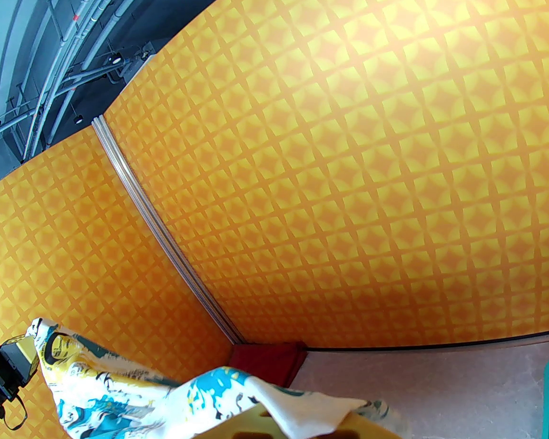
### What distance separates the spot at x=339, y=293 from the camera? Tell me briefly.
The depth is 72.3 cm.

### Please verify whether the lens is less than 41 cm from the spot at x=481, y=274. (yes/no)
No.

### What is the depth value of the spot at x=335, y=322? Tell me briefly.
78.0 cm.

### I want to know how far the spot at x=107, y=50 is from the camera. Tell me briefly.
Its depth is about 293.0 cm.

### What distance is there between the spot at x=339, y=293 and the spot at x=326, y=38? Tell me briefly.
Roughly 54.5 cm.

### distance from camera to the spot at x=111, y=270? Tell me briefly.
That's 80.1 cm.

